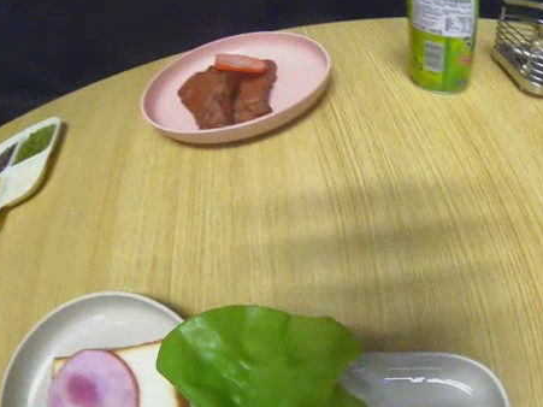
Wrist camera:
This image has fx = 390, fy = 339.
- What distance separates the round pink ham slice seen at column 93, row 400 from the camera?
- Roughly 213 millimeters
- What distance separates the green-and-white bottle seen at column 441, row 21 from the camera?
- Roughly 292 millimeters
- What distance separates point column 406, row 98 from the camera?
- Roughly 378 millimeters
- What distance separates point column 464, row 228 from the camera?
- Roughly 270 millimeters
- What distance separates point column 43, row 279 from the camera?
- Roughly 336 millimeters
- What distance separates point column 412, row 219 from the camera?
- Roughly 285 millimeters
